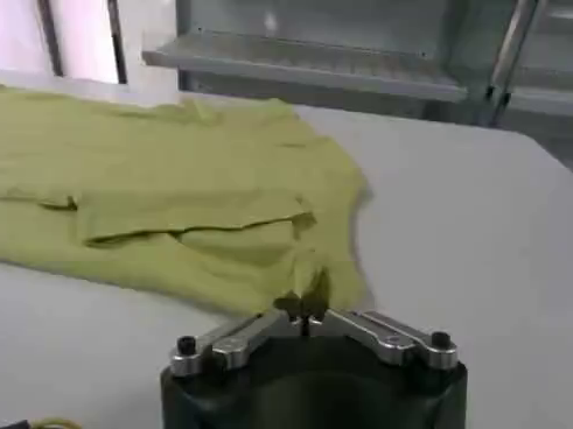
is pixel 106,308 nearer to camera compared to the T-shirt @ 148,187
yes
